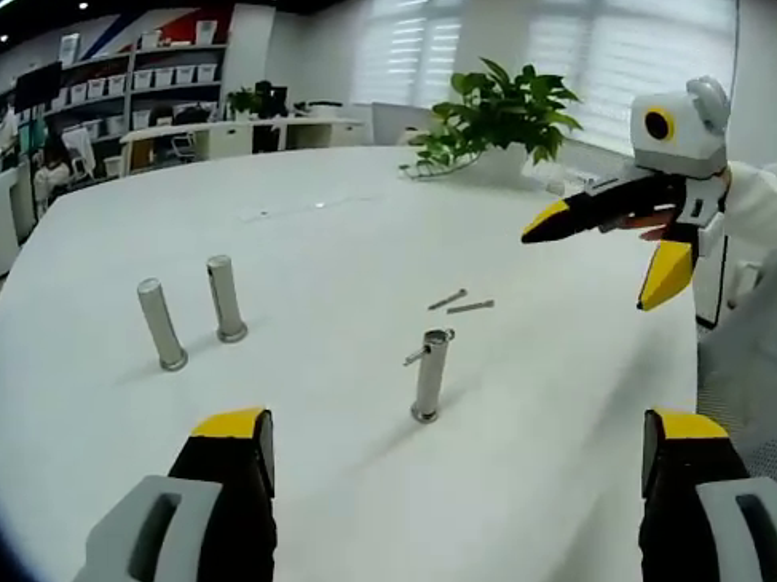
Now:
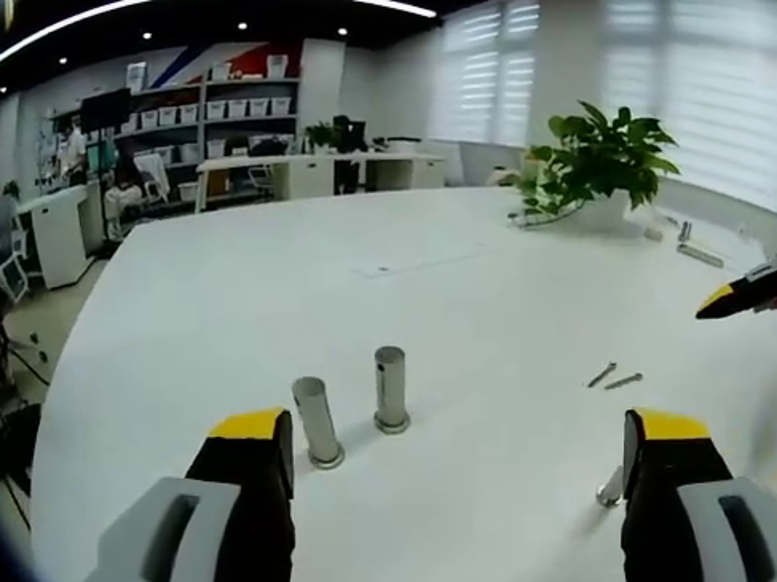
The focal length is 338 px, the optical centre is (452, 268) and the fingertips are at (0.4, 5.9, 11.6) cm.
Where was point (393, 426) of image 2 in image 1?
[230, 335]
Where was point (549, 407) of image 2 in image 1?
[382, 324]
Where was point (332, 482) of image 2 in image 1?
[173, 382]
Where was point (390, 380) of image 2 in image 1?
[219, 285]
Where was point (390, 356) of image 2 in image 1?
[217, 262]
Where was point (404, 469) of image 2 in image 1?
[236, 373]
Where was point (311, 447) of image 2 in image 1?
[160, 354]
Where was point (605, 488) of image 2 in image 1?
[417, 402]
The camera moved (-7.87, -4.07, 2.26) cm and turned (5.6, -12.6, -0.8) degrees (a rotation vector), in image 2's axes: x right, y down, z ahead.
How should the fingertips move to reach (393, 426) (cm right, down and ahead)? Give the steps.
In image 1: (230, 335)
Lens distortion: too large to triangulate
Depth by eye ≈ 22.0 cm
Right of the camera ≈ -4.2 cm
Down from the camera ≈ 11.3 cm
From the fingertips = (right, down, depth) - fingertips = (-4.2, 11.3, 22.0) - (0.4, 5.9, 11.6) = (-4.6, 5.4, 10.4) cm
Is that point where the fingertips would close? no
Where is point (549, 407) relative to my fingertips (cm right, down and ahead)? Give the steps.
In image 1: (382, 324)
Lens distortion: too large to triangulate
Depth by eye ≈ 25.4 cm
Right of the camera ≈ 8.0 cm
Down from the camera ≈ 11.5 cm
From the fingertips = (right, down, depth) - fingertips = (8.0, 11.5, 25.4) - (0.4, 5.9, 11.6) = (7.6, 5.6, 13.8) cm
Is that point where the fingertips would close? no
